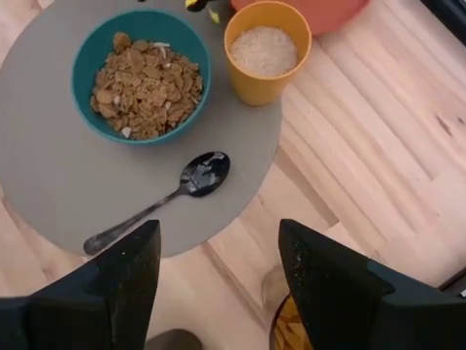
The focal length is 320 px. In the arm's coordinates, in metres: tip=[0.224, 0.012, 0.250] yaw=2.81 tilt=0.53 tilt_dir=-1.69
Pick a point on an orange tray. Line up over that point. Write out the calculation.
Orange tray: at (328, 14)
Spot straight below the gripper: (230, 227)
Gap right in the picture: about 0.122 m
Gap up in the picture: about 0.256 m
Picture right, in the arm's axes = (cos(yaw), sin(yaw)) = (cos(2.81), sin(2.81)) = (-0.946, 0.326)
Picture up, in the arm's axes = (-sin(yaw), cos(yaw)) = (-0.326, -0.946)
Move = gap right * picture right + gap up * picture up = 0.122 * (-0.946, 0.326) + 0.256 * (-0.326, -0.946) = (-0.199, -0.202) m
Goal = tip + move = (0.224, 0.012) + (-0.199, -0.202) = (0.025, -0.190) m
Distance to move = sqrt((-0.199)^2 + (-0.202)^2) = 0.284 m
Lined up already (within 0.02 m)? 0.284 >= 0.02, so no
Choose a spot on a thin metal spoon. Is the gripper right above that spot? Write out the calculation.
Thin metal spoon: at (206, 171)
Spot straight below the gripper: (230, 227)
Gap right in the picture: about -0.026 m
Gap up in the picture: about 0.062 m
Picture right, in the arm's axes = (cos(yaw), sin(yaw)) = (cos(2.81), sin(2.81)) = (-0.946, 0.326)
Picture up, in the arm's axes = (-sin(yaw), cos(yaw)) = (-0.326, -0.946)
Move = gap right * picture right + gap up * picture up = -0.026 * (-0.946, 0.326) + 0.062 * (-0.326, -0.946) = (0.004, -0.067) m
Goal = tip + move = (0.224, 0.012) + (0.004, -0.067) = (0.228, -0.055) m
Distance to move = sqrt(0.004^2 + (-0.067)^2) = 0.067 m
Lined up (within 0.02 m)? 0.067 >= 0.02, so no
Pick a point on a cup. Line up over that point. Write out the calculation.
Cup: at (259, 88)
Spot straight below the gripper: (230, 227)
Gap right in the picture: about 0.032 m
Gap up in the picture: about 0.139 m
Picture right, in the arm's axes = (cos(yaw), sin(yaw)) = (cos(2.81), sin(2.81)) = (-0.946, 0.326)
Picture up, in the arm's axes = (-sin(yaw), cos(yaw)) = (-0.326, -0.946)
Move = gap right * picture right + gap up * picture up = 0.032 * (-0.946, 0.326) + 0.139 * (-0.326, -0.946) = (-0.076, -0.121) m
Goal = tip + move = (0.224, 0.012) + (-0.076, -0.121) = (0.148, -0.109) m
Distance to move = sqrt((-0.076)^2 + (-0.121)^2) = 0.143 m
Lined up already (within 0.02 m)? 0.143 >= 0.02, so no
